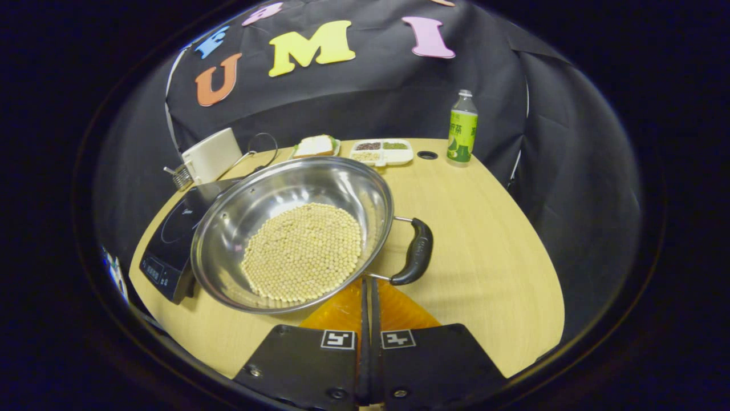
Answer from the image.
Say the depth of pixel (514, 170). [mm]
680 mm

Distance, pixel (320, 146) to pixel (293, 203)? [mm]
256 mm

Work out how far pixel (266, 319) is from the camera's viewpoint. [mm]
164 mm

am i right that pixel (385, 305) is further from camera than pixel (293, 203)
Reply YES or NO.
NO

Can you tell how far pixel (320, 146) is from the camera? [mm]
485 mm

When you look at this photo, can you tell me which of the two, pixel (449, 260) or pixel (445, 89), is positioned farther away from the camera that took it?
pixel (445, 89)

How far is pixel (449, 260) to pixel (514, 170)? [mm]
844 mm

